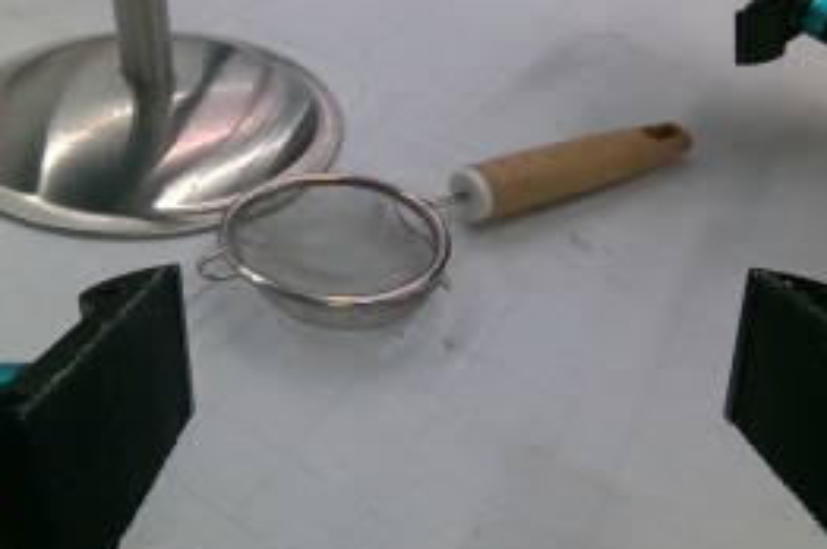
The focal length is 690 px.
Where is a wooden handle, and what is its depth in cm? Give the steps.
Location: (522, 181)
Edges: (566, 143), (578, 192)
Size in pixels = sqrt((578 - 566)**2 + (192 - 143)**2) = 50 px
True size ~ 1.9 cm
Distance from the camera = focal length * true size / size in pixels = 690 * 1.9 / 50 = 26.2 cm
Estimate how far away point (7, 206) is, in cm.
21.9
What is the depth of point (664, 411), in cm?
19.6
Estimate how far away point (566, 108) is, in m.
0.323
